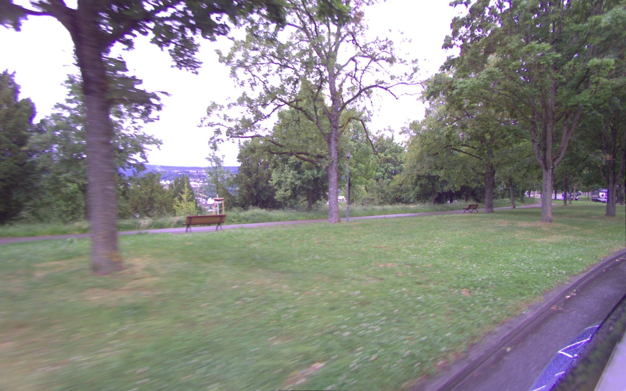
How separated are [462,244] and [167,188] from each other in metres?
38.6

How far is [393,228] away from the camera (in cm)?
1152

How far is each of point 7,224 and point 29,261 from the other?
11055 millimetres

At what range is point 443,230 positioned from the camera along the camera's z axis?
10762 millimetres

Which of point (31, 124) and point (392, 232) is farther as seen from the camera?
point (31, 124)

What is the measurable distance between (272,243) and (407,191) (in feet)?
170

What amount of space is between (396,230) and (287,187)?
14.1 m

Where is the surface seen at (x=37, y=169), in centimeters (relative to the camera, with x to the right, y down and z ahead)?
(-1376, -108, 1643)

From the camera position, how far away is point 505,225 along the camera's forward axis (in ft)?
40.4

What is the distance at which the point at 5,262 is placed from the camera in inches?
214

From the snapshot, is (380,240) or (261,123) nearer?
(380,240)

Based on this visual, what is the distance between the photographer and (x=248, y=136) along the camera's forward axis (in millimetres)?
14638

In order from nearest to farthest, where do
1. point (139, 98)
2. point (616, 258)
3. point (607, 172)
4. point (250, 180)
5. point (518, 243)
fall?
point (139, 98) → point (616, 258) → point (518, 243) → point (607, 172) → point (250, 180)

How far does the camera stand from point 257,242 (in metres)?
8.51

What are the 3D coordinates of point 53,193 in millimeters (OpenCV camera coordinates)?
(-13349, 59, 16955)

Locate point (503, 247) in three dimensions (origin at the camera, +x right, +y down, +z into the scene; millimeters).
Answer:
(4616, 1271, 7666)

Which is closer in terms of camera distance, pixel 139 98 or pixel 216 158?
pixel 139 98

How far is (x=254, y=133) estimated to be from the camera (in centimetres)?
1476

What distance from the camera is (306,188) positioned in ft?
92.1

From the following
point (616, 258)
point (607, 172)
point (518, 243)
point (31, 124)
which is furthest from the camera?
point (607, 172)

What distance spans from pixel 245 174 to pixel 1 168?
19.4 m

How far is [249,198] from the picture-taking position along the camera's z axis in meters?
31.7

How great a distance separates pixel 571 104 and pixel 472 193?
40779mm
